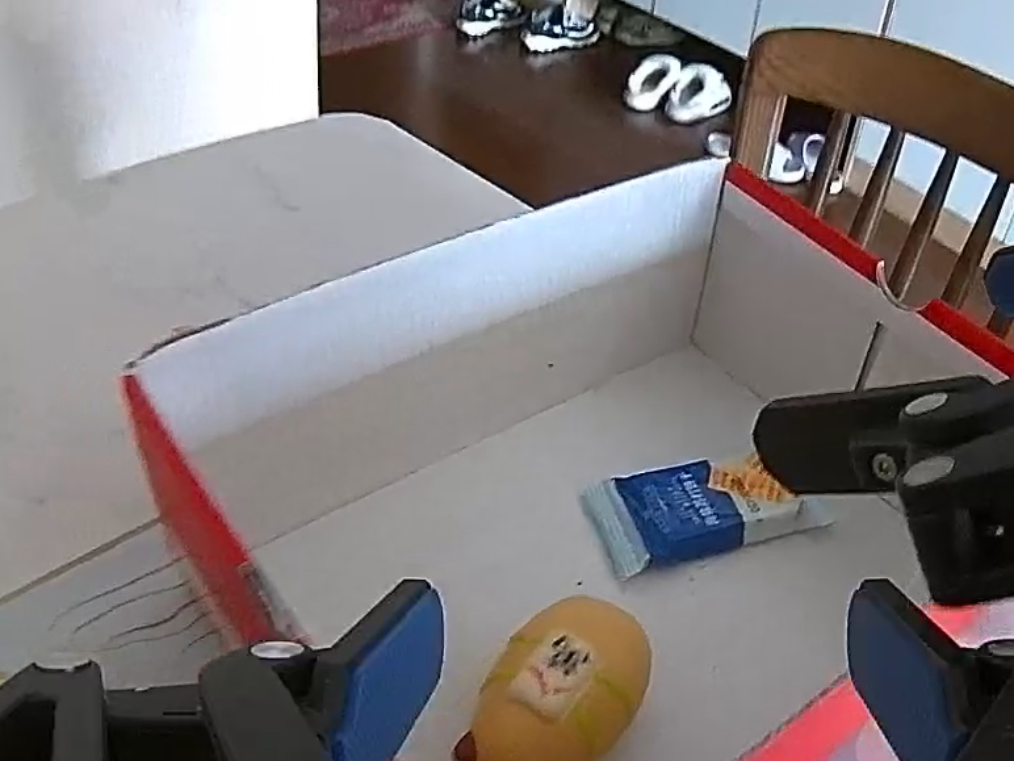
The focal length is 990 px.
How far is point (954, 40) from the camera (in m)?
1.91
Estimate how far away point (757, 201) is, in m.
0.43
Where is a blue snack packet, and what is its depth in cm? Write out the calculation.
Pixel: (695, 522)
Edge pixels: (691, 460), (716, 558)
Apparent span = √((716 - 691)² + (558 - 460)²) = 101 px
Actual span ≈ 4.4 cm
Depth = focal length · actual span / apparent span = 990 · 4.4 / 101 = 43.1 cm
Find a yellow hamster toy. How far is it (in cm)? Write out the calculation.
Pixel: (560, 693)
Edge pixels: (497, 656), (617, 742)
Apparent span = √((617 - 497)² + (742 - 656)²) = 148 px
Actual span ≈ 4.6 cm
Depth = focal length · actual span / apparent span = 990 · 4.6 / 148 = 30.8 cm
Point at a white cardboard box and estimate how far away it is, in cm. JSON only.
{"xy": [448, 331], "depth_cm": 37.8}
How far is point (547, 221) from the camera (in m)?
0.38
